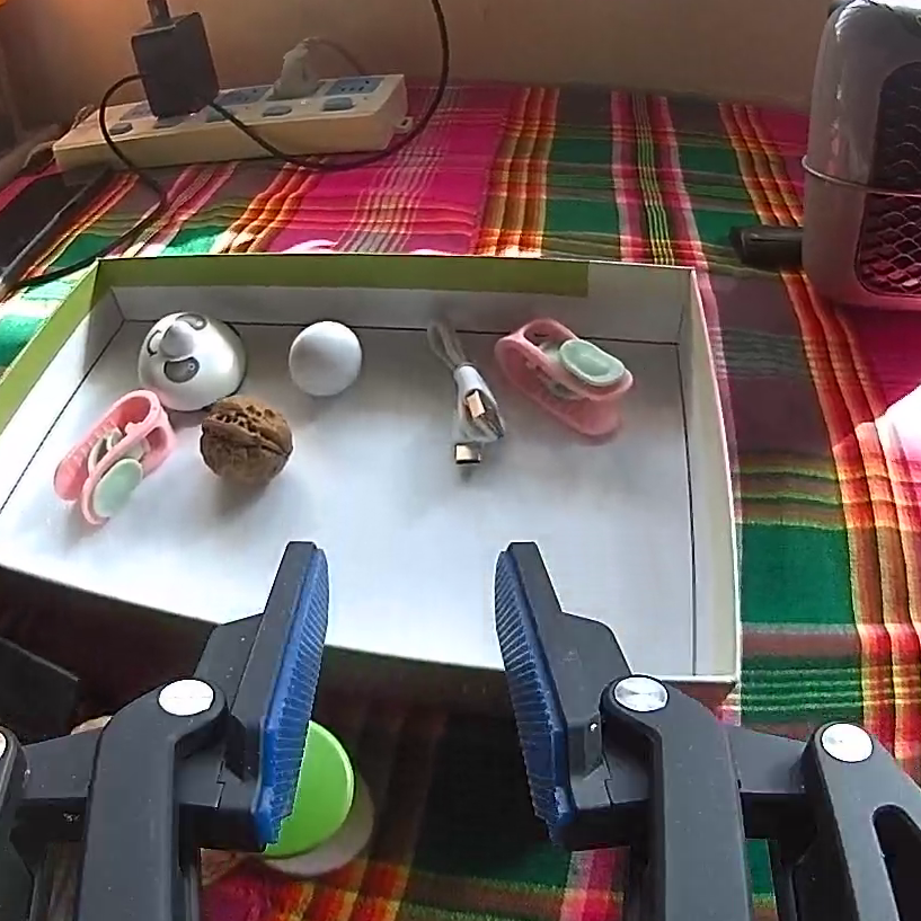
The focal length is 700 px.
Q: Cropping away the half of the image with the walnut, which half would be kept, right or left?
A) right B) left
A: A
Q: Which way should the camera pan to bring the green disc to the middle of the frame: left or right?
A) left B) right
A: A
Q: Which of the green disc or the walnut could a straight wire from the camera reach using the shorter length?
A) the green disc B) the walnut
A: A
